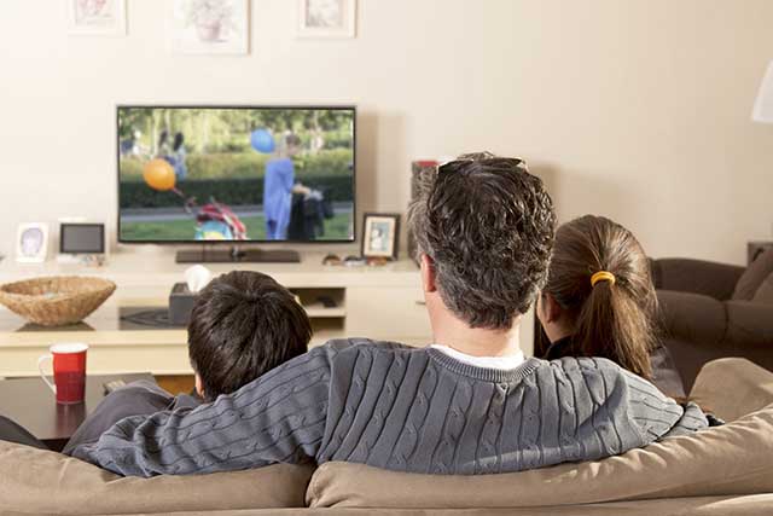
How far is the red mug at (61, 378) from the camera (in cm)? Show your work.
Opposite edges: (64, 343), (64, 405)
True size ≈ 16.0 cm
Apparent size = 405 − 343 = 62 px
Focal length ≈ 1230 px
Depth = focal length × true size ÷ apparent size = 1230 × 16.0 ÷ 62 = 317.4 cm
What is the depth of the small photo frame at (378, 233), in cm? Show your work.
Opposite edges: (378, 212), (378, 259)
True size ≈ 21.2 cm
Apparent size = 259 − 212 = 47 px
Depth = focal length × true size ÷ apparent size = 1230 × 21.2 ÷ 47 = 554.8 cm
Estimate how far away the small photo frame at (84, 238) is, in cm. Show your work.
Opposite edges: (59, 238), (105, 238)
True size ≈ 20.4 cm
Apparent size = 105 − 59 = 46 px
Depth = focal length × true size ÷ apparent size = 1230 × 20.4 ÷ 46 = 545.5 cm
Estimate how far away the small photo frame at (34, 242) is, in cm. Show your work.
Opposite edges: (32, 222), (32, 263)
True size ≈ 17.9 cm
Apparent size = 263 − 222 = 41 px
Depth = focal length × true size ÷ apparent size = 1230 × 17.9 ÷ 41 = 537.0 cm
